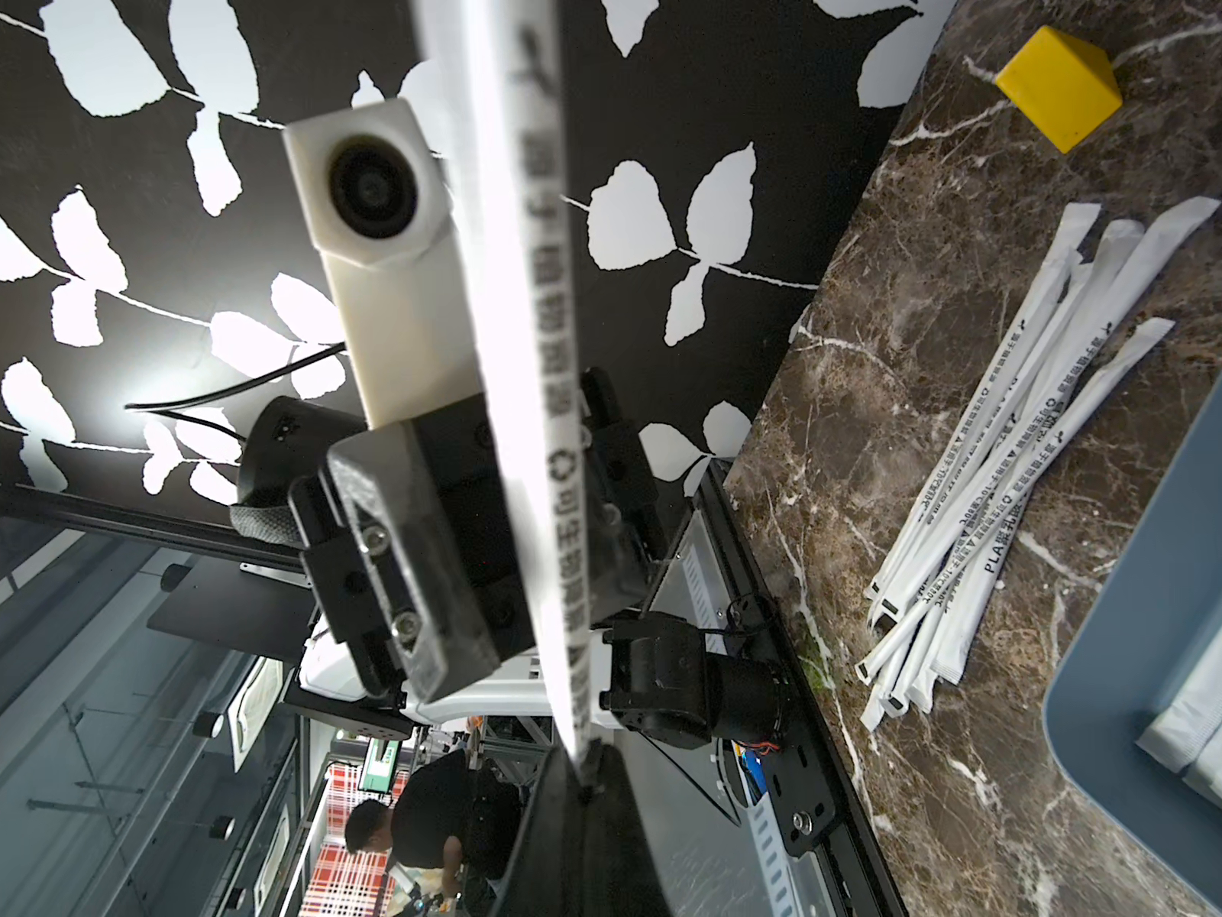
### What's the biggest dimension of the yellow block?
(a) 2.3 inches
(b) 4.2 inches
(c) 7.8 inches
a

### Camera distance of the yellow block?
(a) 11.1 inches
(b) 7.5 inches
a

